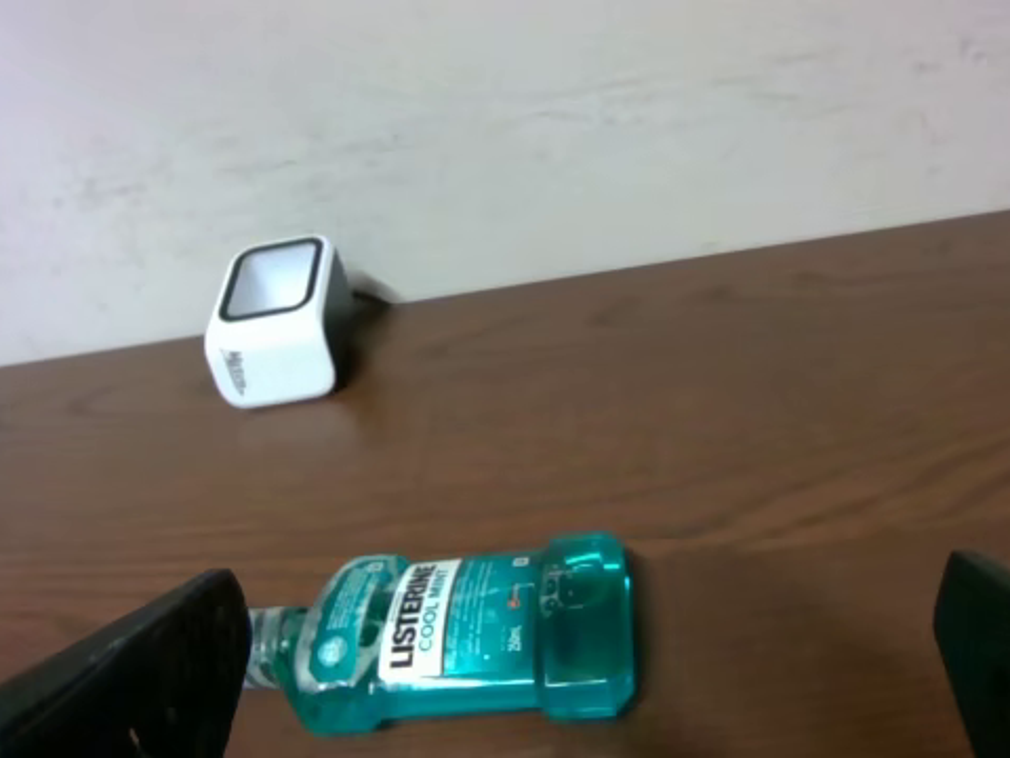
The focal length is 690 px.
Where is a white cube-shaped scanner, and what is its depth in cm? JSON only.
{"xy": [276, 335], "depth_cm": 46.8}
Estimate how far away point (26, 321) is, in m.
0.631
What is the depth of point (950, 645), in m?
0.092
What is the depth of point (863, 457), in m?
0.351
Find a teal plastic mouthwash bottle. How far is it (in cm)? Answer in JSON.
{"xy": [482, 632], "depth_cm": 25.1}
